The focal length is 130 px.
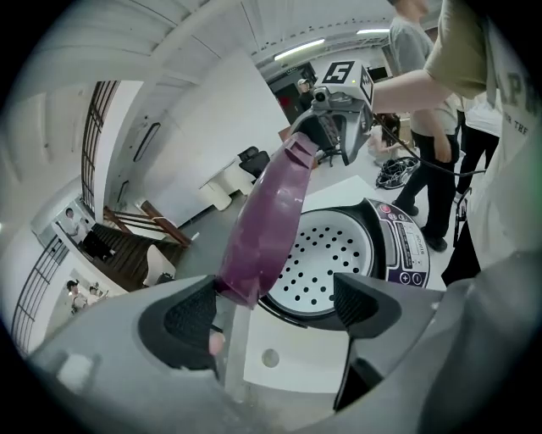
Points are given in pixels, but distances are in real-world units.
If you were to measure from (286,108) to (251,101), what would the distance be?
3.185 meters

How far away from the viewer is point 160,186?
2.862 m

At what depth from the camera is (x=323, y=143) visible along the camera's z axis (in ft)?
0.809

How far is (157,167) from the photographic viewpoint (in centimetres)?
253.1

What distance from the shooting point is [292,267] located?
28.6 cm

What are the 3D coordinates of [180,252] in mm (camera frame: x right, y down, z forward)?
(-2056, 871, 2421)

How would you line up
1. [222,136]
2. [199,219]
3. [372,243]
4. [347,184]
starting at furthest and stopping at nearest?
[199,219] > [222,136] > [347,184] > [372,243]

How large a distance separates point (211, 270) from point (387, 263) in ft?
6.296

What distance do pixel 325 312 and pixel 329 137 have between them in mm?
323

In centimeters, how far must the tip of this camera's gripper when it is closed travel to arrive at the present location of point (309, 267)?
18.4

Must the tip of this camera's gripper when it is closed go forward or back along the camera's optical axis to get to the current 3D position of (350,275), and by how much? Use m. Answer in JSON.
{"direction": "back", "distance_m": 0.038}

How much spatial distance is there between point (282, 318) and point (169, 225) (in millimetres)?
2926

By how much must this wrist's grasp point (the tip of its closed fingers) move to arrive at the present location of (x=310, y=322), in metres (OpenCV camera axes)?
(0.050, 0.119, 0.051)

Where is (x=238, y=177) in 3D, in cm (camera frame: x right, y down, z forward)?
(-70.9, -72.5, 250.4)

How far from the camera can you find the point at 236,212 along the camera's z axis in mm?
2388

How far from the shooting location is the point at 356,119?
0.140 metres

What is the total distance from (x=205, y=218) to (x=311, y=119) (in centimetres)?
347.4

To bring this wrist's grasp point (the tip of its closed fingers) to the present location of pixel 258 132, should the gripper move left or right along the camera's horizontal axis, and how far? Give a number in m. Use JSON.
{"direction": "left", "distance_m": 0.293}

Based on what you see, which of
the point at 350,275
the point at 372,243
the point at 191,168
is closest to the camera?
the point at 350,275

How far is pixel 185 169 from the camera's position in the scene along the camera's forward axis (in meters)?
2.658

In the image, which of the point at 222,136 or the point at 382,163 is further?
the point at 222,136

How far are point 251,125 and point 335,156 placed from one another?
1852 mm

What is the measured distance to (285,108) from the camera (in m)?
4.150

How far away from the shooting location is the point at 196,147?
237.8 centimetres

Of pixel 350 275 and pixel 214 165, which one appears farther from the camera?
pixel 214 165

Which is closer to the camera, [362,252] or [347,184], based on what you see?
[362,252]

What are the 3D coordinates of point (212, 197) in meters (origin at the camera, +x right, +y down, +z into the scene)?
(-1.307, -0.349, 2.615)
